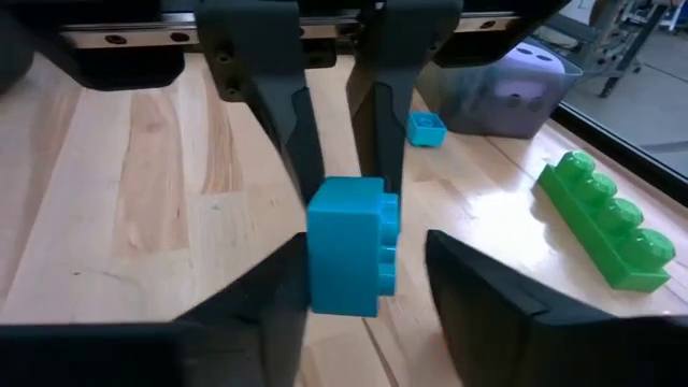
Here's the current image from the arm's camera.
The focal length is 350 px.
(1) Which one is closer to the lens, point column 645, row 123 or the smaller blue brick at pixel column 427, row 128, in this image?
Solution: the smaller blue brick at pixel column 427, row 128
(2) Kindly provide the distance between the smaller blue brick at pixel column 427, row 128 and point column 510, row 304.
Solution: 30.1 centimeters
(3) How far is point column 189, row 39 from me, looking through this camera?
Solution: 11.5 centimeters
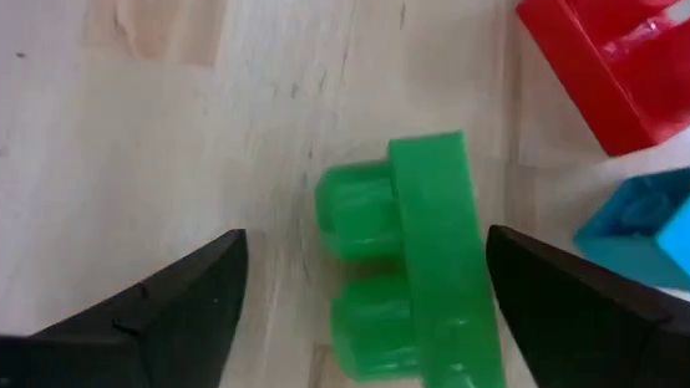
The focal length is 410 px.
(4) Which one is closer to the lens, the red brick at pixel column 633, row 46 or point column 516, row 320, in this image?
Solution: point column 516, row 320
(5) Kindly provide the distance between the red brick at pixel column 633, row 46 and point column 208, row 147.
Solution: 13.6 centimeters
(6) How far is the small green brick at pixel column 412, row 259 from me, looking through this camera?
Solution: 9.9 centimeters
